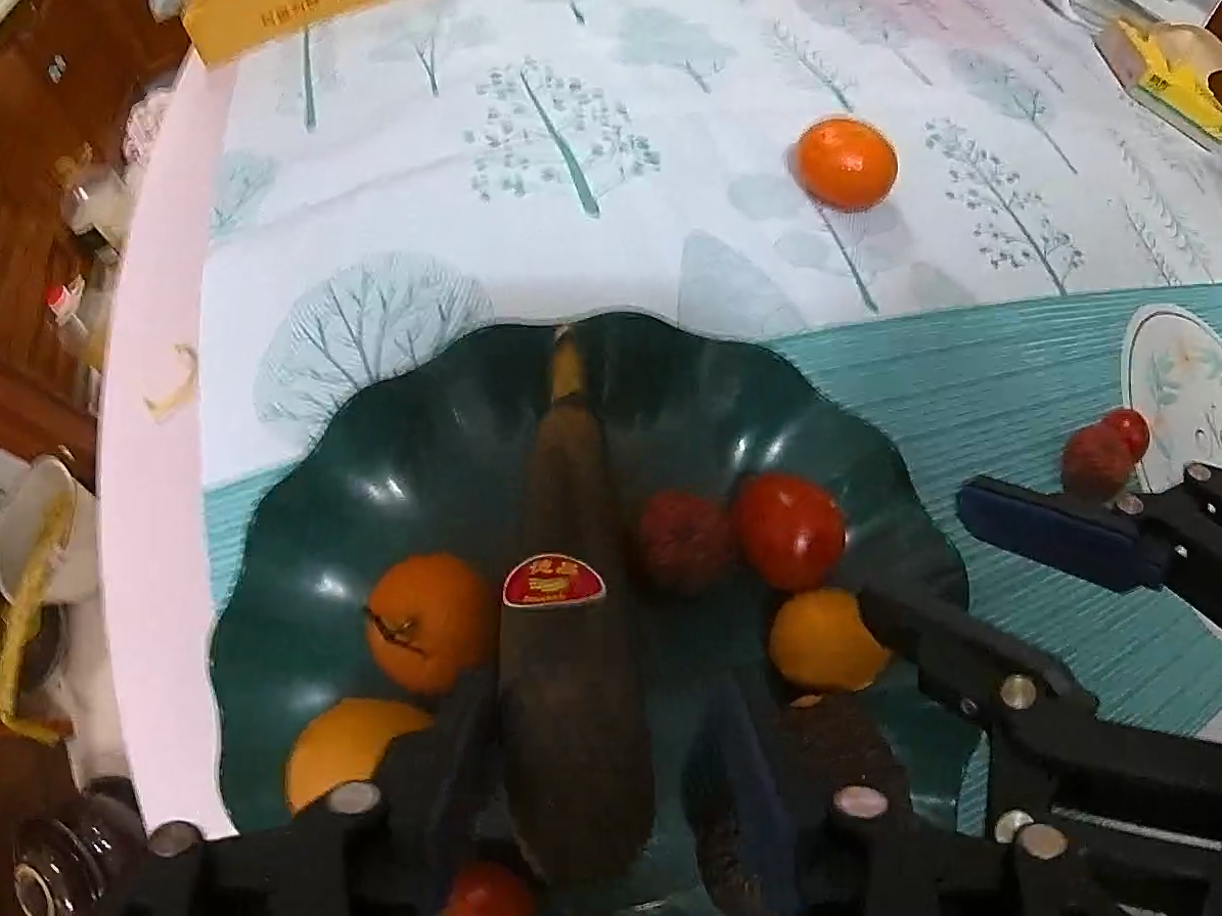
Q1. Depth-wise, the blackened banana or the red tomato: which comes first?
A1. the blackened banana

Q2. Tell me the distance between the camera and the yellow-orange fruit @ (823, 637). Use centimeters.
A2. around 16.7 cm

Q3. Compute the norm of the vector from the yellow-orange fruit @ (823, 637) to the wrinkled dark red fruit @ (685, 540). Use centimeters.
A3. around 4.8 cm

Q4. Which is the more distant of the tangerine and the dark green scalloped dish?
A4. the dark green scalloped dish

